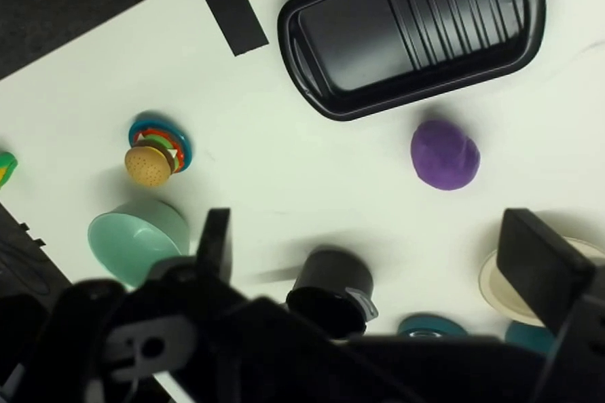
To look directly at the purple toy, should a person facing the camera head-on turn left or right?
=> Left.
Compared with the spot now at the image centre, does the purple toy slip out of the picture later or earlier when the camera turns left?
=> Earlier.
